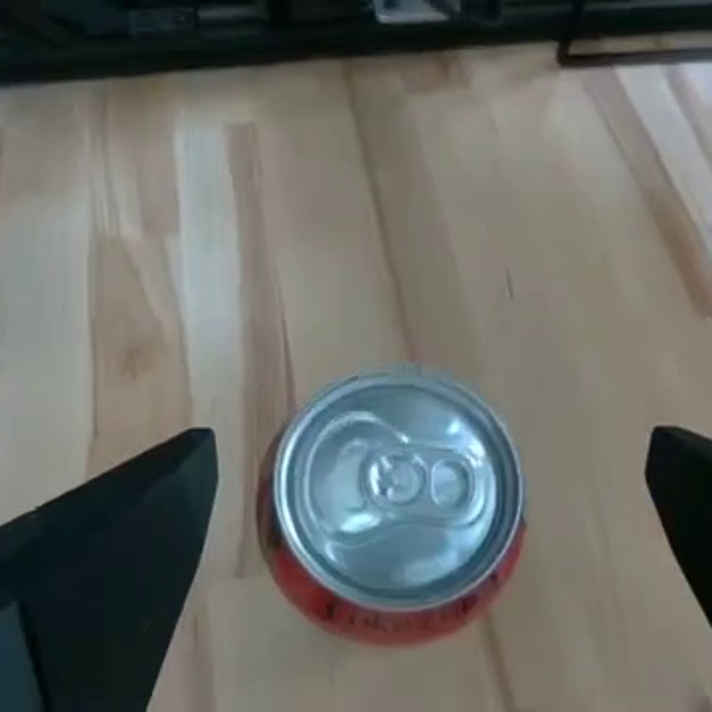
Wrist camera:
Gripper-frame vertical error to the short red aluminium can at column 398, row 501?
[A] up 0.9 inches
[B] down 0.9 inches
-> [B]
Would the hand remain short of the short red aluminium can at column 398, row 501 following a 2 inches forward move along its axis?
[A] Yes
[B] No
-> [B]
